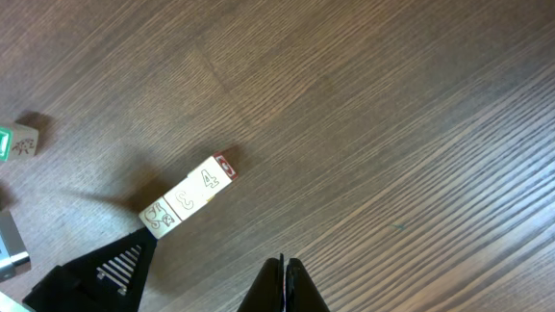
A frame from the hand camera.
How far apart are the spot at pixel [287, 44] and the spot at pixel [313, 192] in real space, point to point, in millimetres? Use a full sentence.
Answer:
As the crow flies, the spot at pixel [287, 44] to the spot at pixel [313, 192] is 142mm.
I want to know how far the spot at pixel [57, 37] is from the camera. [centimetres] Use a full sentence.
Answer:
The distance between the lens and the spot at pixel [57, 37] is 30.9cm.
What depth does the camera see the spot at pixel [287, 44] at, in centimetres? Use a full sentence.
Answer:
The spot at pixel [287, 44] sits 29.2cm from the camera.
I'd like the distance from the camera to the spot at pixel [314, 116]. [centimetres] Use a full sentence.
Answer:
The z-distance from the camera to the spot at pixel [314, 116] is 29.7cm.
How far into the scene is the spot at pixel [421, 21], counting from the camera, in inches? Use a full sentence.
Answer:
The distance from the camera to the spot at pixel [421, 21] is 11.1in.
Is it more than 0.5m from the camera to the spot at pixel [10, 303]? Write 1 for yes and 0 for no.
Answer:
0
